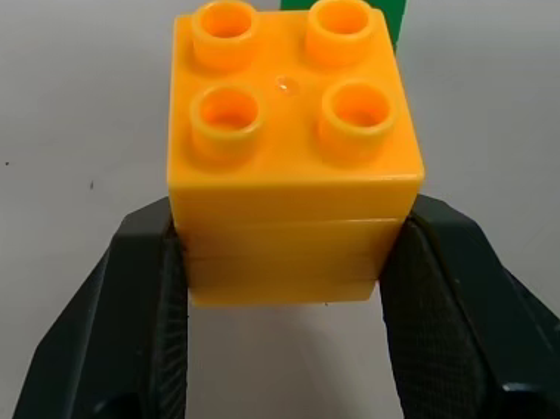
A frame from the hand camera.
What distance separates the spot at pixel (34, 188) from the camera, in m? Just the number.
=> 0.143
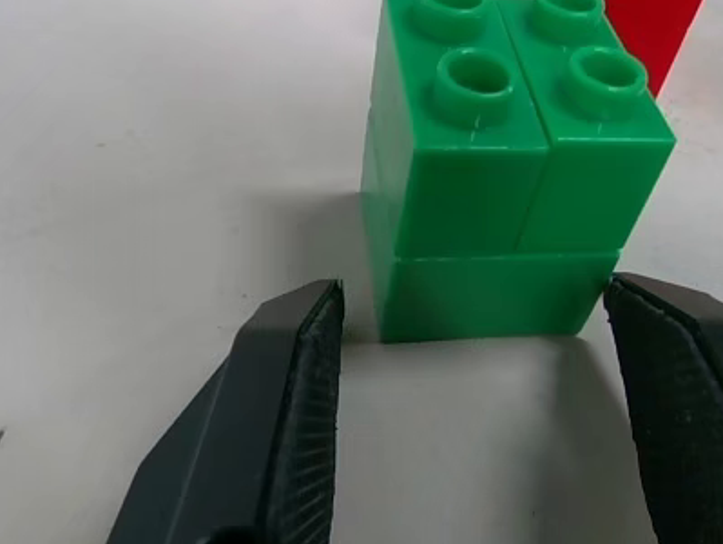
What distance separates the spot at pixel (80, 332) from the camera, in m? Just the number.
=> 0.100
